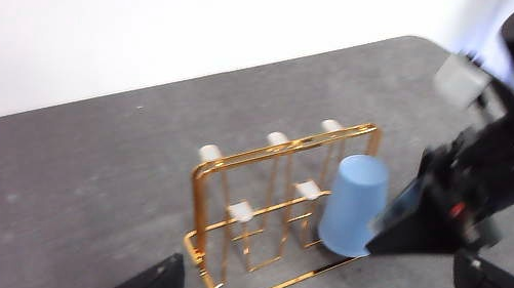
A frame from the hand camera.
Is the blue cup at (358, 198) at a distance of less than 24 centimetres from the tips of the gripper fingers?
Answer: No.
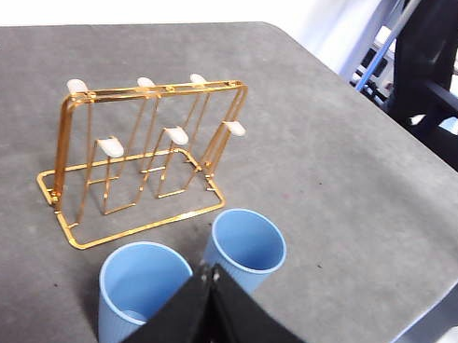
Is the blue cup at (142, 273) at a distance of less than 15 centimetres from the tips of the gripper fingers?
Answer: No.
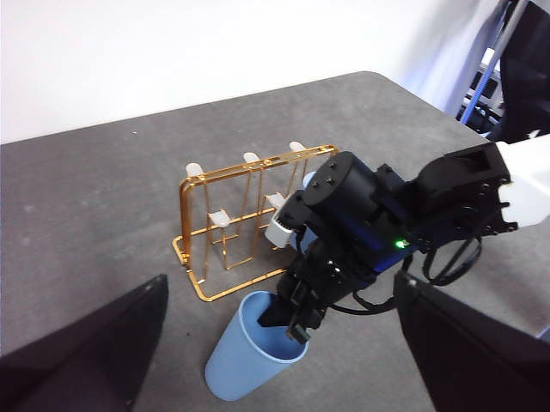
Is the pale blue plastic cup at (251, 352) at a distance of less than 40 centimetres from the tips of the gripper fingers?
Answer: Yes.
